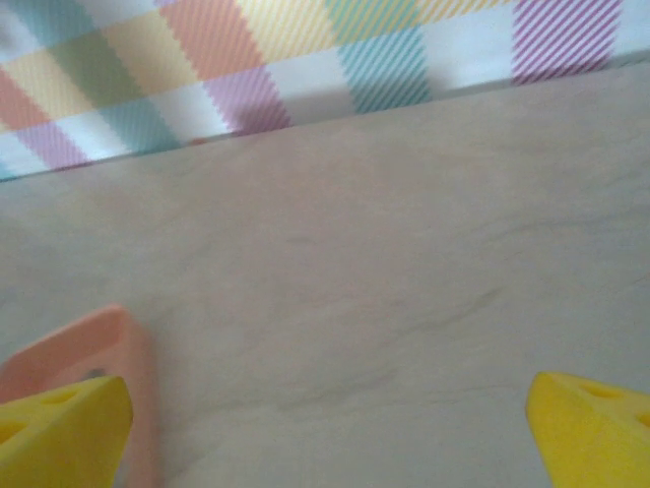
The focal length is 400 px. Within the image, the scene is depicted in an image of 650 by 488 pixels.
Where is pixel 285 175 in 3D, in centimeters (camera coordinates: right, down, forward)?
(-3.9, -7.8, 44.8)

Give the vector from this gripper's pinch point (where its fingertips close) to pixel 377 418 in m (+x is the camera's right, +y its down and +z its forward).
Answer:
(0.036, 0.079, 0.171)

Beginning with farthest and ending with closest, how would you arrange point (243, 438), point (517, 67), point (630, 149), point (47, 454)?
point (517, 67)
point (630, 149)
point (243, 438)
point (47, 454)

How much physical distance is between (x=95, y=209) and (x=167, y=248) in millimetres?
176

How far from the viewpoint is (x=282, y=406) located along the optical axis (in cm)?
29.0

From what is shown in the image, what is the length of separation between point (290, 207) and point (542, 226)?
0.756 ft

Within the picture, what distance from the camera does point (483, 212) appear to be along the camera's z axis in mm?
334

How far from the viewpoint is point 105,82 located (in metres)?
0.508

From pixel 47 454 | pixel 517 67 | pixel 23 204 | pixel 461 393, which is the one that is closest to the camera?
pixel 47 454

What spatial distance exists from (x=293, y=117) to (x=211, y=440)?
0.377m

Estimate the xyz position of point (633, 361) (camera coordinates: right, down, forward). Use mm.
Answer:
(187, 69, 236)

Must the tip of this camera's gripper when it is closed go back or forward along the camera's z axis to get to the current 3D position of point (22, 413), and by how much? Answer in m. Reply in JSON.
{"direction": "back", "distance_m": 0.020}

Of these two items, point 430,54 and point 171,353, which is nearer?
point 171,353

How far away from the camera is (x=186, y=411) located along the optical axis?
31.1 centimetres

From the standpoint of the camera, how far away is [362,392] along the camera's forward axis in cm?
27.7

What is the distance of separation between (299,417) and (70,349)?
22.9 centimetres

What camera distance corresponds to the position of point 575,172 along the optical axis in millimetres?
329

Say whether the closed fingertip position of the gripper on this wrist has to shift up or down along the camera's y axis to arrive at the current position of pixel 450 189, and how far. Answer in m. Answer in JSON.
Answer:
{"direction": "up", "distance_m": 0.086}

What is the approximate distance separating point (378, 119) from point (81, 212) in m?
0.417

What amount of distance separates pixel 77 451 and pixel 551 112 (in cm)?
43.5

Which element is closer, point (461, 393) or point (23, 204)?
point (461, 393)

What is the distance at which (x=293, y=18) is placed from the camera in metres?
0.412

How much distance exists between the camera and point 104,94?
0.522 meters

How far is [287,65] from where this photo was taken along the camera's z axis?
1.486 feet

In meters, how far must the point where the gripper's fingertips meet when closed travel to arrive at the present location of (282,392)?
0.218

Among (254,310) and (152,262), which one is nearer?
(254,310)

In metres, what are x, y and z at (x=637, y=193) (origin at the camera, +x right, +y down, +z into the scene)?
(0.240, -0.039, 0.299)
